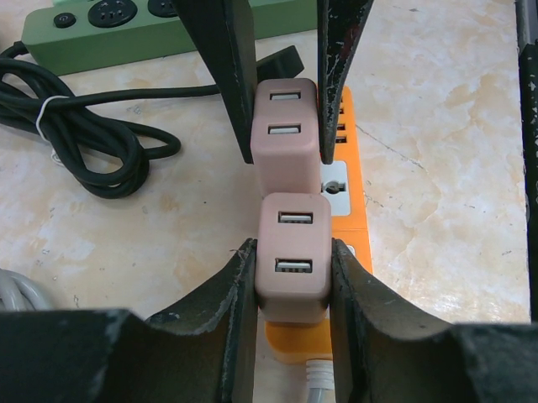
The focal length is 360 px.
**To reach the plug at pixel (292, 280), which vertical direction in the picture must the orange power strip at pixel (299, 343) travel?**
Up.

**Is the width of the plug at pixel (292, 280) larger than 5 centimetres?**
No.

**What depth direction, closer to the camera or farther from it, takes the plug at pixel (292, 280) to the white power strip at pixel (339, 175)?**
Farther.

**Regarding the picture, is the white power strip at pixel (339, 175) down or up from the orange power strip at pixel (299, 343)?**
Up.

